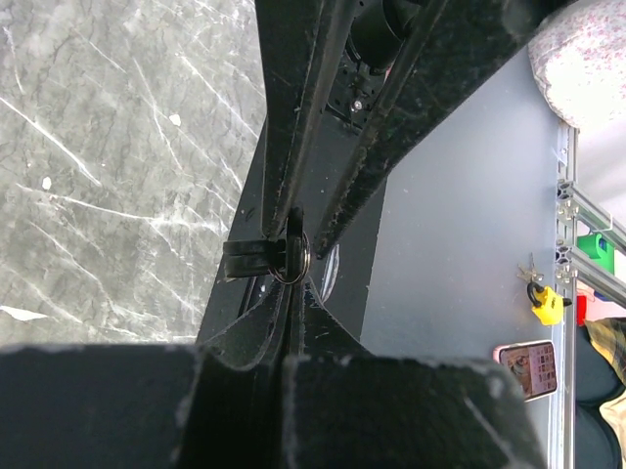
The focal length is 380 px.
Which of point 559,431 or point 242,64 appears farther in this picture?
point 559,431

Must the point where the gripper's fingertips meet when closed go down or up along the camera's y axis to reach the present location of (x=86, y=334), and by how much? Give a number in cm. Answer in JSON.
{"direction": "down", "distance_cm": 4.9}

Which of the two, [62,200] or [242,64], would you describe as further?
[242,64]

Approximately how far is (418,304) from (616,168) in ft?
3.536

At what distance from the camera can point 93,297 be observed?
0.871ft

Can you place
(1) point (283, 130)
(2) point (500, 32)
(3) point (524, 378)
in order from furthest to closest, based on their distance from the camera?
1. (3) point (524, 378)
2. (1) point (283, 130)
3. (2) point (500, 32)

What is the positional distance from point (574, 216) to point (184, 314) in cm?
69.4

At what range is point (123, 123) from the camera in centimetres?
29.2

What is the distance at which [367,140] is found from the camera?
0.267 feet

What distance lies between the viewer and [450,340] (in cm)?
45.7

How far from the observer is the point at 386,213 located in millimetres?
428

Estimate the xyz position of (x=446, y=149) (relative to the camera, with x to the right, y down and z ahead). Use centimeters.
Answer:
(17.9, -11.7, 50.6)

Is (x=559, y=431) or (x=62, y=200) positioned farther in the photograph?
(x=559, y=431)

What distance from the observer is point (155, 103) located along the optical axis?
12.09 inches

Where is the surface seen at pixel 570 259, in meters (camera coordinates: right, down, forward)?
(0.429, 0.037, 0.628)

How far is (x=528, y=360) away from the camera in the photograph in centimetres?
52.8

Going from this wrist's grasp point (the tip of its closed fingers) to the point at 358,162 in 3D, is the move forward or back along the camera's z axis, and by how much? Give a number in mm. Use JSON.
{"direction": "back", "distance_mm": 64}

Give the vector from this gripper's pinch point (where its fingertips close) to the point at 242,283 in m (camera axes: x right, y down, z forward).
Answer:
(-0.054, 0.023, 0.182)

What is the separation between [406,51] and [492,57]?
0.047ft

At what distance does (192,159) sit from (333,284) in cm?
17.2

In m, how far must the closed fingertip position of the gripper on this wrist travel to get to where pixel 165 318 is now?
0.181

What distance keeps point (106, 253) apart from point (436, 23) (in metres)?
0.274

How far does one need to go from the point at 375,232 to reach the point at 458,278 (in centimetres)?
14.8

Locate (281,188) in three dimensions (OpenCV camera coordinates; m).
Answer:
(-0.008, -0.012, 0.097)

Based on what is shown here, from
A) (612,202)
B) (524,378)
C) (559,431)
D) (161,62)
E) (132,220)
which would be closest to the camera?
(132,220)

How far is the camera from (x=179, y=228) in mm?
305

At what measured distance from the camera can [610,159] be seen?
3.596ft
